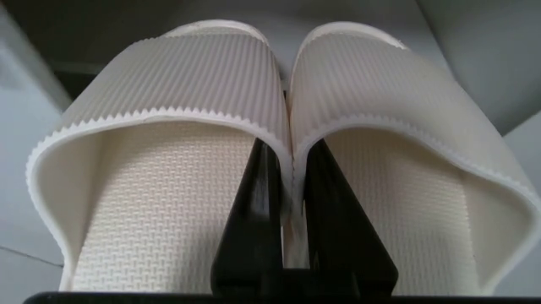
how about the point at <494, 51>, is it farther than 0.45m from the camera
no
Give me the depth of the point at <474, 89>.
around 0.218m
Need depth of the point at <27, 71> from the camera.
around 0.144m
how far away is the point at <439, 16> from the camera in this shot
around 0.274m
